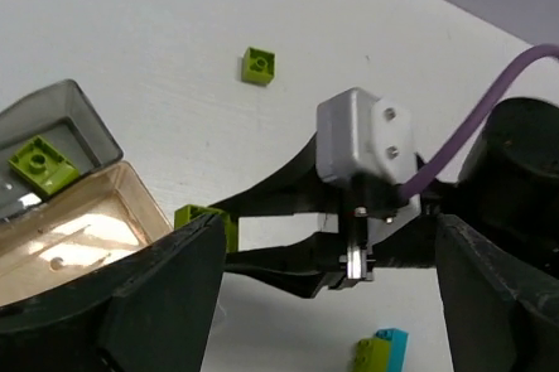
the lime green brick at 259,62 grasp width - 3.7 cm
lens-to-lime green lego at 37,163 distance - 42.4 cm
